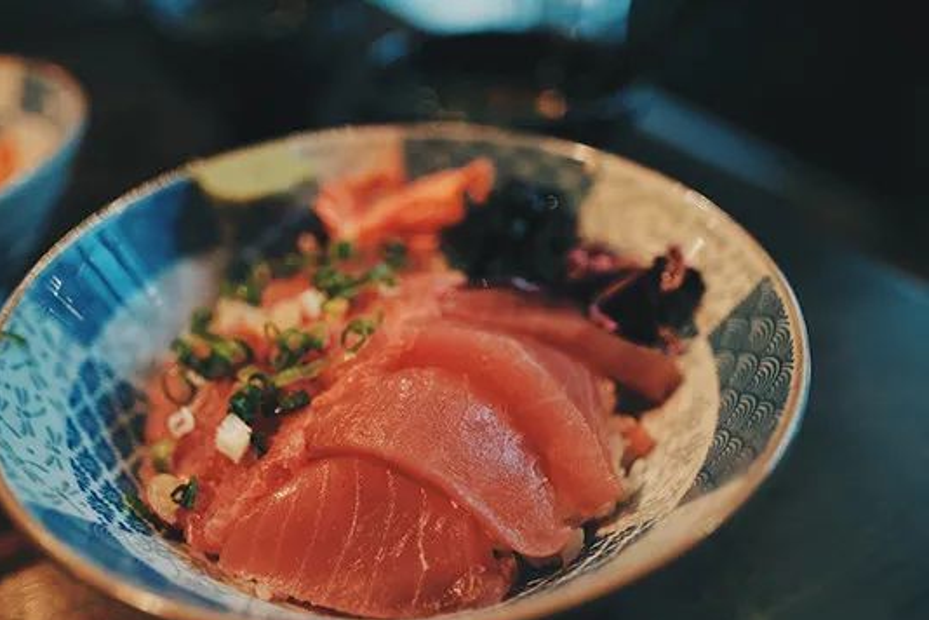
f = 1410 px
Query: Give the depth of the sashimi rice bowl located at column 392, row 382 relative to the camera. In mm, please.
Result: 282
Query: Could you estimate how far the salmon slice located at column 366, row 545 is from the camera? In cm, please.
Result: 26.5
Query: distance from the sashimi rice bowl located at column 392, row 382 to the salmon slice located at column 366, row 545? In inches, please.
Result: 1.4
